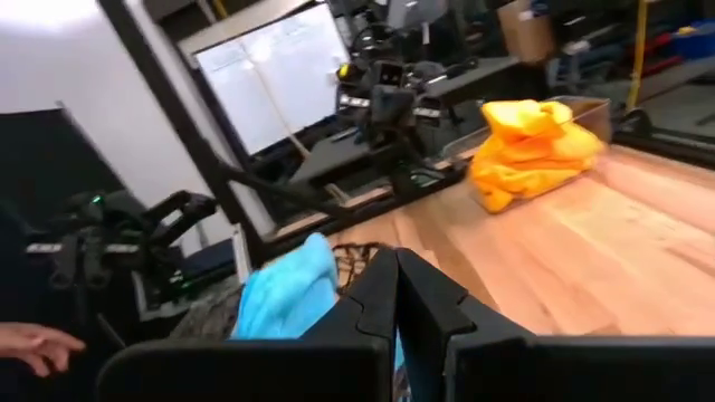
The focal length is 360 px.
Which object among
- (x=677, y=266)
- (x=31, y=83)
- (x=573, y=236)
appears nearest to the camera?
(x=677, y=266)

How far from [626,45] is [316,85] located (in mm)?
2713

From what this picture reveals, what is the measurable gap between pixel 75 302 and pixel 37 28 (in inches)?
109.89

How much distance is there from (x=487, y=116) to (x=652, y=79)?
3.891 meters

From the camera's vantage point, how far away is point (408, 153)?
0.757 meters

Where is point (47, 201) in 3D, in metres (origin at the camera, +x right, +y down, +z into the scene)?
(-1.771, -0.005, 2.006)

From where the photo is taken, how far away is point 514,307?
39.5cm

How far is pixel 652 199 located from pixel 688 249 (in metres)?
0.114

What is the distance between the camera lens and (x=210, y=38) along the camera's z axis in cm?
307.6

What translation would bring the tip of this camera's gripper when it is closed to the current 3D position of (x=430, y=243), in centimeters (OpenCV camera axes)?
(9.6, 4.9, 48.3)

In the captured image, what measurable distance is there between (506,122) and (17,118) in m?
2.794

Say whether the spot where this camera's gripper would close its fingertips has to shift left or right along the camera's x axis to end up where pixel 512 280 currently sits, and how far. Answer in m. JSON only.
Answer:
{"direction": "right", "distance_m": 0.165}

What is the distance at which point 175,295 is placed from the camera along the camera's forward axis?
876 mm

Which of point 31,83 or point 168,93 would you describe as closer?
point 168,93

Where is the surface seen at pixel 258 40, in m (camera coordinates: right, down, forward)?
(-0.871, -1.324, 2.962)

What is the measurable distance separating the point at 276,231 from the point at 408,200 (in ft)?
1.191

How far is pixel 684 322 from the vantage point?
0.301 m

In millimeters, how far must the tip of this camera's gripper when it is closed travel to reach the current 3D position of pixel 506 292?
358

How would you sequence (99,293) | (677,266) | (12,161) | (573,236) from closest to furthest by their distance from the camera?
(677,266) < (573,236) < (99,293) < (12,161)

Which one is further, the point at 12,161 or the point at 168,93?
the point at 12,161

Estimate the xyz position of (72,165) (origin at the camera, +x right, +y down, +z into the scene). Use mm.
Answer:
(-1905, -238, 2340)

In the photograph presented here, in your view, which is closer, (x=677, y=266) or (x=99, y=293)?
(x=677, y=266)

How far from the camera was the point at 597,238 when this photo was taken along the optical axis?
1.432ft

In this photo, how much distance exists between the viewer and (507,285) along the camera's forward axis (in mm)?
429

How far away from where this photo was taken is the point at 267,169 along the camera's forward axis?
10.493ft

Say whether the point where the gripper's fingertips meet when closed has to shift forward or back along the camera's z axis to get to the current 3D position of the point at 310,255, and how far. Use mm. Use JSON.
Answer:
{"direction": "forward", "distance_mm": 240}

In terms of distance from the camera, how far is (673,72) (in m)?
3.359
